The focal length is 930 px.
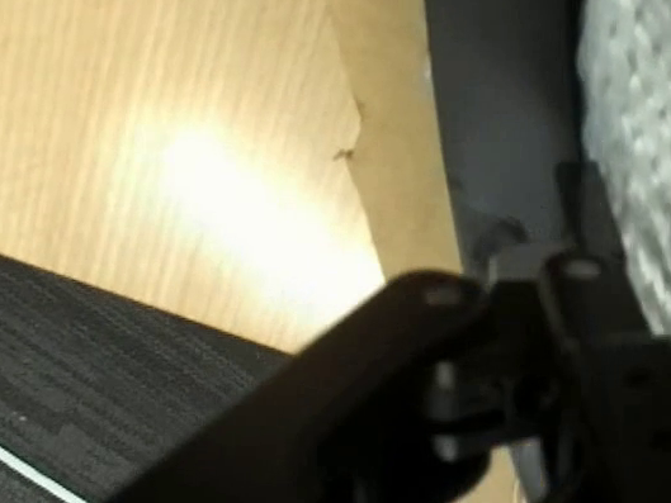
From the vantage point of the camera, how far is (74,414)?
1.453m

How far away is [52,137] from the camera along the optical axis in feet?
0.910

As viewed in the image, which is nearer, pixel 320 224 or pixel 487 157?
pixel 487 157

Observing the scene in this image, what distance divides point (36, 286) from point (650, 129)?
130.2 cm

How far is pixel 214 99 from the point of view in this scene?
0.262m

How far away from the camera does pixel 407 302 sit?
4.68 inches

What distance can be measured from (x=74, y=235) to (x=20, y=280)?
114.0cm

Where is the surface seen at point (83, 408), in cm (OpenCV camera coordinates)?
(-35.3, 22.4, 144.6)

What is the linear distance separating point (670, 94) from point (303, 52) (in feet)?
0.398

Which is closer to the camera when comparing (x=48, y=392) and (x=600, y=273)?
(x=600, y=273)

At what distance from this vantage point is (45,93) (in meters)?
0.272

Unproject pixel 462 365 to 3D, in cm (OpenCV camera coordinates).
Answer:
(1.6, 1.4, 11.5)

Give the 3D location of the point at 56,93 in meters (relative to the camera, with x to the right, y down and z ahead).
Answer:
(-0.075, -0.044, 0.272)

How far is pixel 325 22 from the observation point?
0.246m

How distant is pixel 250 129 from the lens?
0.863 ft

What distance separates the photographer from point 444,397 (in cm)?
11.5

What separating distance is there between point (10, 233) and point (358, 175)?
5.28 inches

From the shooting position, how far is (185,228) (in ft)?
0.916

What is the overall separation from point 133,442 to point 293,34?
50.42 inches

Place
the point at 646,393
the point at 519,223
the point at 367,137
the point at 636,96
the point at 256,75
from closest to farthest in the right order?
the point at 646,393 → the point at 636,96 → the point at 519,223 → the point at 367,137 → the point at 256,75

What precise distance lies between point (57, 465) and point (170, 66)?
4.387ft

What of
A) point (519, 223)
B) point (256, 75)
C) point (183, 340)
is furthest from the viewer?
point (183, 340)

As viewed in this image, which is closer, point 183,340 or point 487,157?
point 487,157
